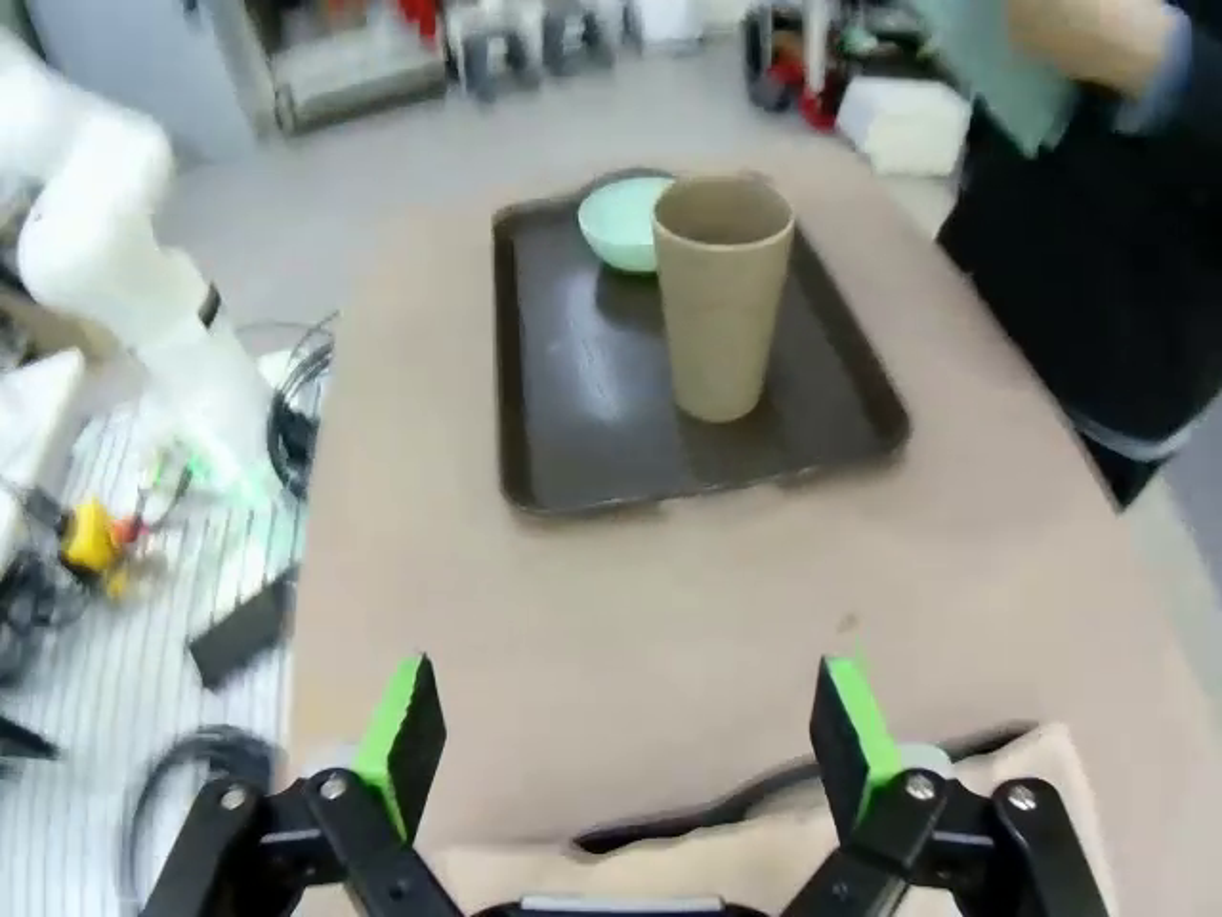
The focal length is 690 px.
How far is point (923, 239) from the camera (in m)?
0.626
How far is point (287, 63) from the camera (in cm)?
323.7
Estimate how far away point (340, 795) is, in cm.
8.8
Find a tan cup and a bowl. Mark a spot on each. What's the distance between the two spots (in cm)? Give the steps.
Tan cup: at (722, 228), depth ~ 43.9 cm
Bowl: at (617, 211), depth ~ 59.9 cm
Offset across the image ~ 10.3 cm
Depth offset = 59.9 - 43.9 = 16.0 cm
Straight-line distance = sqrt(offset across the image**2 + depth offset**2) = sqrt(10.3**2 + 16.0**2) = 19.0 cm
